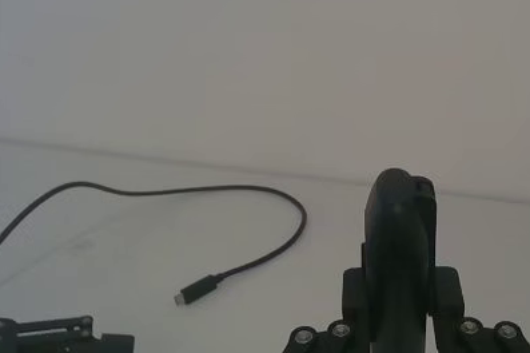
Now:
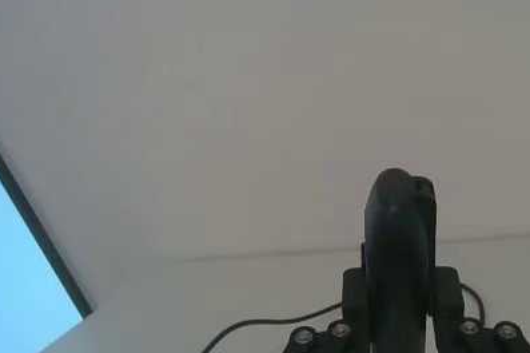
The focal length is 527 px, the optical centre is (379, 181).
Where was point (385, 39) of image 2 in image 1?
out of view
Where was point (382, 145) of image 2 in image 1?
[236, 54]
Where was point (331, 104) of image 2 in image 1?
out of view
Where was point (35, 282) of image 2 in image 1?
out of view
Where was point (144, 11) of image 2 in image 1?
out of view
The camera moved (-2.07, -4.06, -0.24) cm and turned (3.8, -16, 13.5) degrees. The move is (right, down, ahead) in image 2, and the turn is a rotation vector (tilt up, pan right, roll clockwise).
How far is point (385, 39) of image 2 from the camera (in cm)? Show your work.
Match in image 1: out of view, so can't triangulate
Depth by eye ≈ 58.5 cm
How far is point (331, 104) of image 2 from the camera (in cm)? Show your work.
Match in image 1: out of view, so can't triangulate
Depth by eye ≈ 64.9 cm
